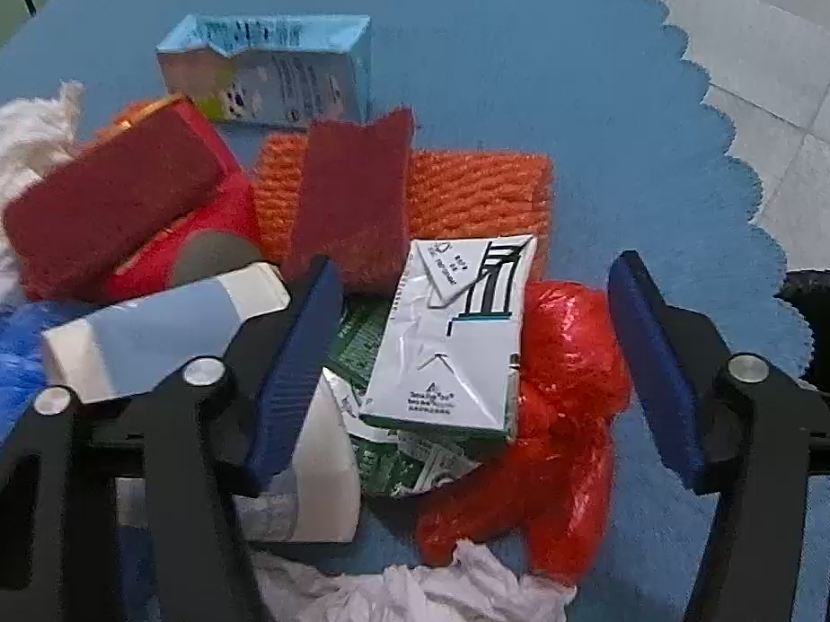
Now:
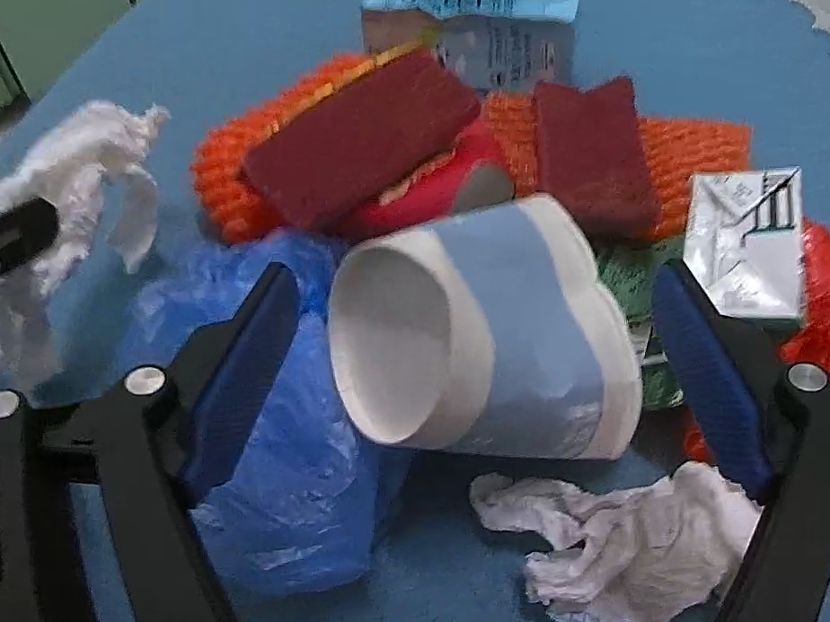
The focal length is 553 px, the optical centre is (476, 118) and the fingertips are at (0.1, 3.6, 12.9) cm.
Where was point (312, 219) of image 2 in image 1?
[53, 290]
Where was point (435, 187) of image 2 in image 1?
[162, 256]
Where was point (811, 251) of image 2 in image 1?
[571, 326]
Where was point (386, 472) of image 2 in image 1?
[130, 551]
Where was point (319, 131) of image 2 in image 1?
[64, 200]
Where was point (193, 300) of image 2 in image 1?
out of view
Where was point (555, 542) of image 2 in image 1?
out of view
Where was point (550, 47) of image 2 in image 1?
[332, 79]
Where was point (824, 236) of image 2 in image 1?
[593, 304]
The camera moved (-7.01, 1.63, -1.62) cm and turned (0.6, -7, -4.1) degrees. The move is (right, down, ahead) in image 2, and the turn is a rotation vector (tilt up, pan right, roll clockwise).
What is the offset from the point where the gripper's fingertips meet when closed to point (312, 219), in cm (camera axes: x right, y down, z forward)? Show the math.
Same point in image 1: (53, 290)
Lens distortion: too large to triangulate
Estimated depth ≈ 15.8 cm
Right of the camera ≈ -4.9 cm
Down from the camera ≈ 3.0 cm
From the fingertips = (right, down, depth) - fingertips = (-4.9, 3.0, 15.8) - (0.1, 3.6, 12.9) = (-5.0, -0.6, 2.9) cm
Would the fingertips close on that exact spot? no
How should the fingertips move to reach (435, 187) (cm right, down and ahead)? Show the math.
Same point in image 1: (162, 256)
Lens distortion: too large to triangulate
Estimated depth ≈ 17.5 cm
Right of the camera = (x - centre x) * depth / focal length = (435 - 476) * 17.5 / 553 = -1.3 cm
Down from the camera = (y - centre y) * depth / focal length = (187 - 118) * 17.5 / 553 = 2.2 cm
From the fingertips = (right, down, depth) - fingertips = (-1.3, 2.2, 17.5) - (0.1, 3.6, 12.9) = (-1.4, -1.4, 4.6) cm
Would the fingertips close on that exact spot? no
